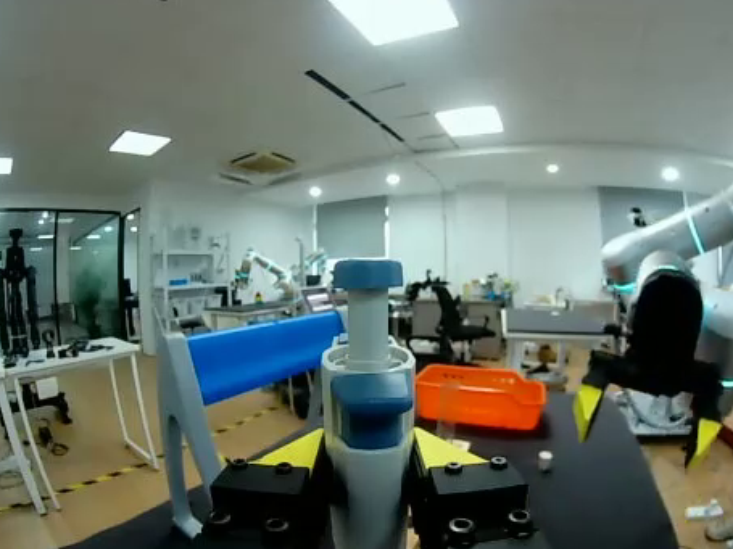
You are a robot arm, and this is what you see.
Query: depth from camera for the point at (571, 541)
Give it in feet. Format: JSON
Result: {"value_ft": 0.9}
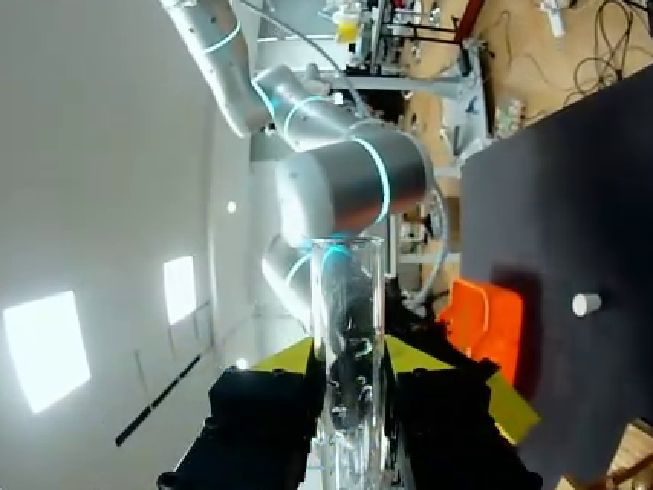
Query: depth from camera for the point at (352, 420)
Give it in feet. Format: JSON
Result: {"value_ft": 0.3}
